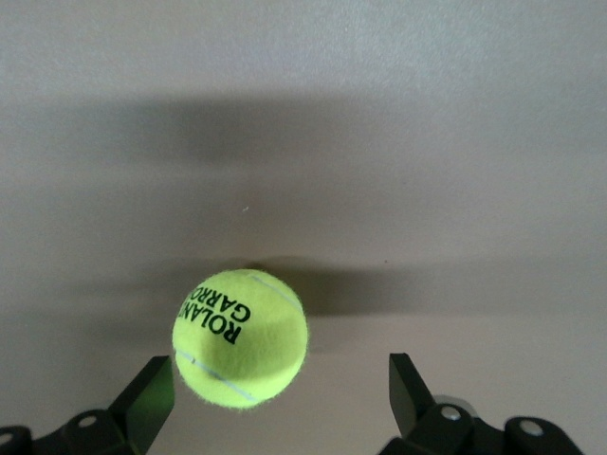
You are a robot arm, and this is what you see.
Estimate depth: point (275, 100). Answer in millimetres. 178 mm.
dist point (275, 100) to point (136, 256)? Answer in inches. 4.7 in.
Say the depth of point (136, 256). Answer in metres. 0.213 m.
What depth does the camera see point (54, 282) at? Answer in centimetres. 22.2 cm.
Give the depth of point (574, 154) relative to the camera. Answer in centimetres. 18.2 cm.
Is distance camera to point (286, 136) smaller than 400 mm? Yes.
